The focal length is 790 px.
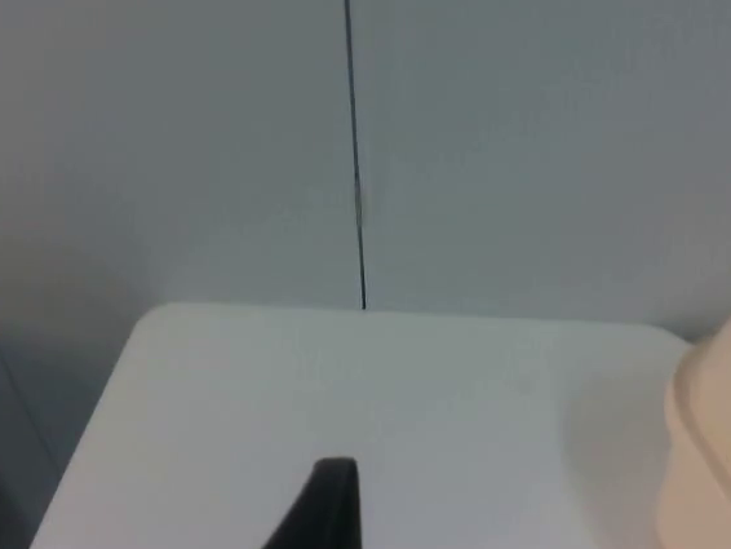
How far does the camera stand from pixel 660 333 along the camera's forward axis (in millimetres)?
714

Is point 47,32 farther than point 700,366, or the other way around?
point 47,32

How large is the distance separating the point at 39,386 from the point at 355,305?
38.5 centimetres

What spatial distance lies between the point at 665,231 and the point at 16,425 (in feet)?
2.431

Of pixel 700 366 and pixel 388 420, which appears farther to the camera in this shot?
pixel 388 420

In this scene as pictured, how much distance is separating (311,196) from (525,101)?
19.2 centimetres

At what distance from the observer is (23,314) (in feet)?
2.644

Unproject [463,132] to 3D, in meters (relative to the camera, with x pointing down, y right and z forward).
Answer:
(-0.109, 0.075, 0.610)

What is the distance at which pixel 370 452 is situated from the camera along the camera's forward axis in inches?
24.33

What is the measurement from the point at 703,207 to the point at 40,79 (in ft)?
1.732

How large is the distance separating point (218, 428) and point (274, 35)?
0.308m

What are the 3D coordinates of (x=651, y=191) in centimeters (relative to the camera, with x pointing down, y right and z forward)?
(-6.5, 22.6, 62.8)

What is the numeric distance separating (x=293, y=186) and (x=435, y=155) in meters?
0.123

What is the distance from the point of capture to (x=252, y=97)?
61.2 cm

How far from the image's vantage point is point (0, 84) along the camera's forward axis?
2.068 feet

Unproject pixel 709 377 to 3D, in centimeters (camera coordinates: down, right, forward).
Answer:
(6.2, 20.5, 47.1)

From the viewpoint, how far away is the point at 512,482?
1.944 feet

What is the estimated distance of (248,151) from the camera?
0.646 m

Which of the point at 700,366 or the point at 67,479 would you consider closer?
the point at 700,366

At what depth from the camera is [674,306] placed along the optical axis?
2.307ft

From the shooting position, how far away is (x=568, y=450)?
2.019 feet
